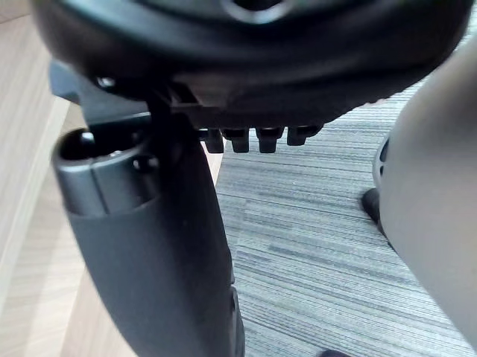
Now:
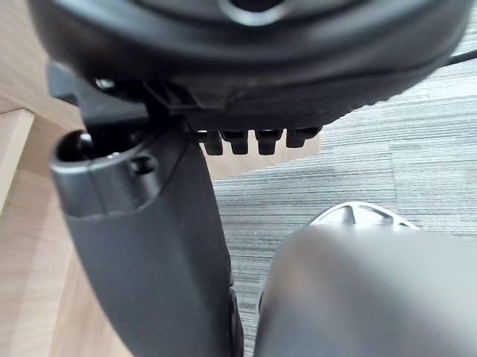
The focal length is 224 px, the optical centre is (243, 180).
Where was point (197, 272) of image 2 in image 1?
on the gripper
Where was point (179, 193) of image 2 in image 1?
on the gripper
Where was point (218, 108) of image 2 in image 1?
on the gripper
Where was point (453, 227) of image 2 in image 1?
out of view
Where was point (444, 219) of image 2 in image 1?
out of view
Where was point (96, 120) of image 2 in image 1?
on the gripper
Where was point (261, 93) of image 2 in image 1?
on the gripper
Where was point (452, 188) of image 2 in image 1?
out of view
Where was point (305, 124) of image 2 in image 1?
on the gripper
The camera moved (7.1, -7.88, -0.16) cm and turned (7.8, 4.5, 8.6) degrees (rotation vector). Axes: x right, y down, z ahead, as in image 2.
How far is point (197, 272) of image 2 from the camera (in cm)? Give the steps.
Same point in image 1: it moves with the camera, so can't triangulate
Depth ~ 5.9 cm
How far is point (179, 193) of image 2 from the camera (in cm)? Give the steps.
Same point in image 1: it moves with the camera, so can't triangulate
Depth ~ 5.6 cm
